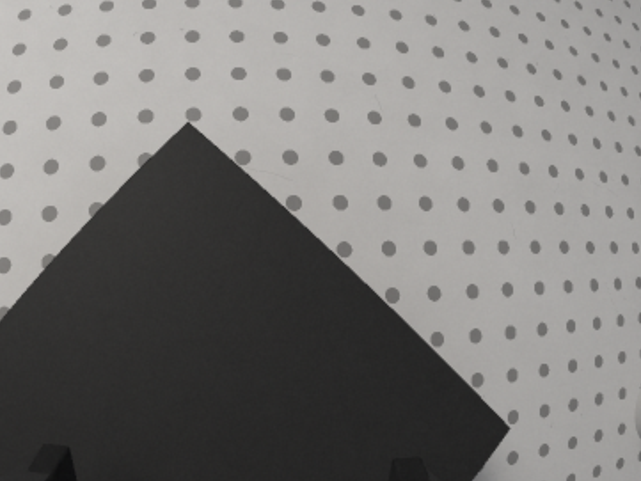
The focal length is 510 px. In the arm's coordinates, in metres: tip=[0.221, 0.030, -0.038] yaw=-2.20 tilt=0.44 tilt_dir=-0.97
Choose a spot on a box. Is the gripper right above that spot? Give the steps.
Box: pixel (212, 412)
Where the gripper would land: (219, 446)
Error right in the image ~ -0.003 m
Error up in the image ~ 0.011 m
Image right, in the arm's axes = (cos(yaw), sin(yaw)) = (cos(-2.20), sin(-2.20)) = (-0.589, -0.808)
Image up, in the arm's axes = (-sin(yaw), cos(yaw)) = (0.808, -0.589)
Move = error right * image right + error up * image up = -0.003 * (-0.589, -0.808) + 0.011 * (0.808, -0.589) = (0.011, -0.004) m
New position = tip + move = (0.221, 0.030) + (0.011, -0.004) = (0.232, 0.026) m
Length of the move = sqrt(0.011**2 + (-0.004)**2) = 0.012 m
Lined up (within 0.02 m)? 0.012 < 0.02, so yes
